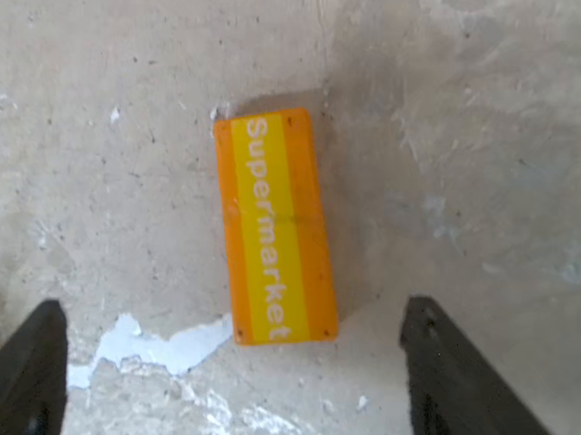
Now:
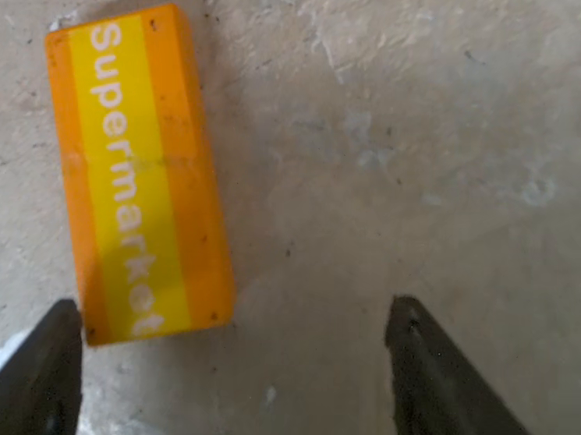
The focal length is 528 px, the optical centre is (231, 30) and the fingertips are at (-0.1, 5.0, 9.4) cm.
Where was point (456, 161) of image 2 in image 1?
[510, 242]
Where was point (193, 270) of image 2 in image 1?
[312, 298]
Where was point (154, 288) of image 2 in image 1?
[285, 308]
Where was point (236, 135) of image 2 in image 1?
[343, 204]
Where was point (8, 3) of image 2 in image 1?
[181, 93]
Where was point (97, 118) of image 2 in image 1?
[249, 184]
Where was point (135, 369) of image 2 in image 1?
[262, 368]
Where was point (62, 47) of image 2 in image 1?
[226, 132]
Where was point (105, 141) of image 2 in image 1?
[254, 201]
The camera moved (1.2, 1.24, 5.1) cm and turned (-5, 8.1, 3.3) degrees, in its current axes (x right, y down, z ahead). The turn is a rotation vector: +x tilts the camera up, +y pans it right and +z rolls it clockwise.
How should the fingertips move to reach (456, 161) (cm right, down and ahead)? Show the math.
Match in image 1: (510, 242)
Lens distortion: small
Corrected for the turn = (510, 242) rotated by (5, -8.1, -3.3) degrees = (424, 166)
Shift in x = 424 − 456 = -32 px
Pixels from centre = 424 − 231 = 193 px
Depth = (focal length × move right − pixels from centre × move ahead) / shift = (528 × 1.2 − 193 × 5.1) / (-32) = (633.6 − 984.3) / (-32) = -350.7 / (-32) = 11.0 cm
Right of the camera ≈ 4.6 cm
Down from the camera ≈ 2.5 cm
From the fingertips = (right, down, depth) − fingertips = (4.6, 2.5, 11.0) − (-0.1, 5.0, 9.4) = (4.7, -2.5, 1.6) cm
Between the fingers? no
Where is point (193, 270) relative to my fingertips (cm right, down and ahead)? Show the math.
Match in image 1: (312, 298)
Lens distortion: small
Corrected for the turn = (312, 298) rotated by (5, -8.1, -3.3) degrees = (248, 237)
Shift in x = 248 − 193 = 55 px
Pixels from centre = 248 − 231 = 17 px
Depth = (focal length × move right − pixels from centre × move ahead) / shift = (528 × 1.2 − 17 × 5.1) / 55 = (633.6 − 86.7) / 55 = 546.9 / 55 = 9.9 cm
Right of the camera ≈ -0.7 cm
Down from the camera ≈ 4.2 cm
From the fingertips = (right, down, depth) − fingertips = (-0.7, 4.2, 9.9) − (-0.1, 5.0, 9.4) = (-0.6, -0.8, 0.5) cm
Between the fingers? maybe
